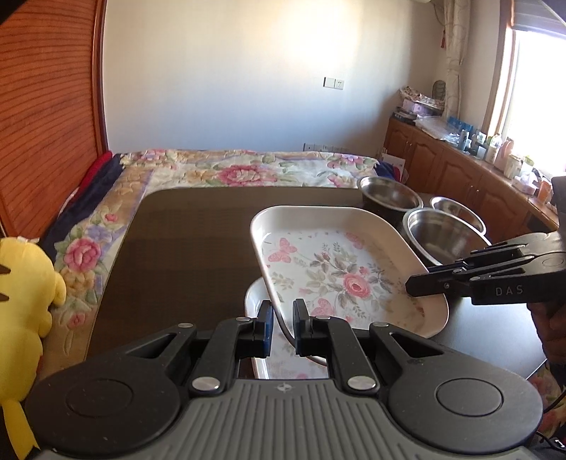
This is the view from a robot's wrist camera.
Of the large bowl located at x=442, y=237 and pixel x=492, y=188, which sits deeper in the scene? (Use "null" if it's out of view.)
pixel x=492, y=188
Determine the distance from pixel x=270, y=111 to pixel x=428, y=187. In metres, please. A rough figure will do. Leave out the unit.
1.4
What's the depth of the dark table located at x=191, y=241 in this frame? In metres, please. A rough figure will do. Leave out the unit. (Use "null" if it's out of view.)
0.4
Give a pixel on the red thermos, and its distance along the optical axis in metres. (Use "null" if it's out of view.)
null
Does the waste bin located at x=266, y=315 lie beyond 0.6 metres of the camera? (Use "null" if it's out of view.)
null
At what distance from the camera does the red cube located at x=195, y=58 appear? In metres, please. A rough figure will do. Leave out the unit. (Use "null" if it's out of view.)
null
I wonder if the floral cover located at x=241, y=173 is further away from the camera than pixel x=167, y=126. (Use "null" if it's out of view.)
No
